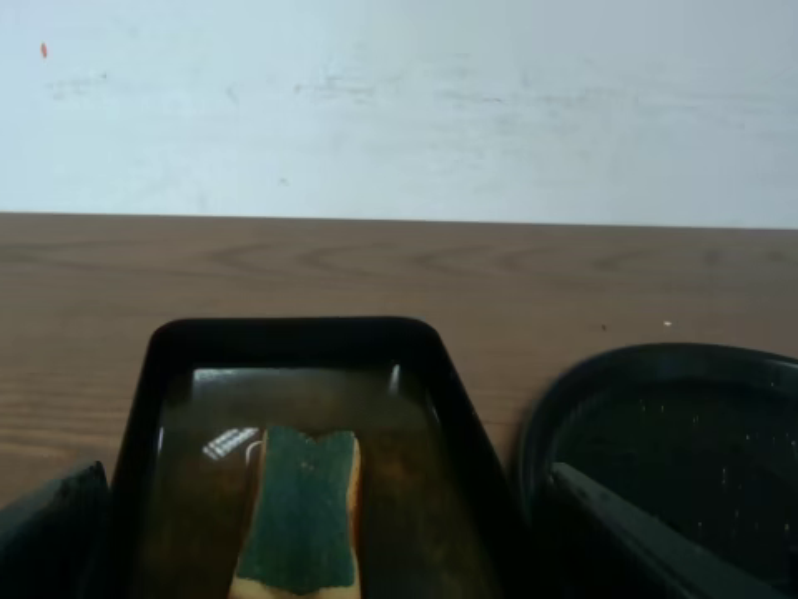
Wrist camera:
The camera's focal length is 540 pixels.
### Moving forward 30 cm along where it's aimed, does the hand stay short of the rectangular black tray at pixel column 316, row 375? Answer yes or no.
No.

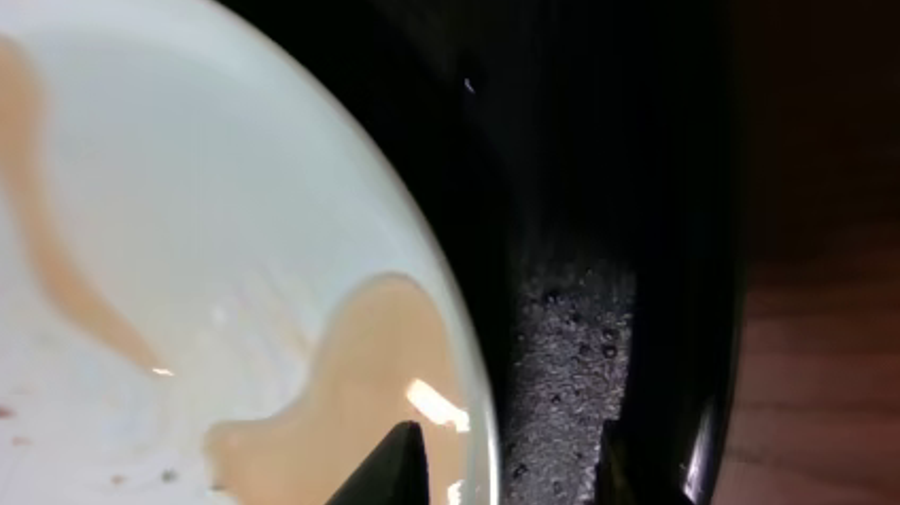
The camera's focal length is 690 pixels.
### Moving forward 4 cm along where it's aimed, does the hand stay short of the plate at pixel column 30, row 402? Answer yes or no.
Yes.

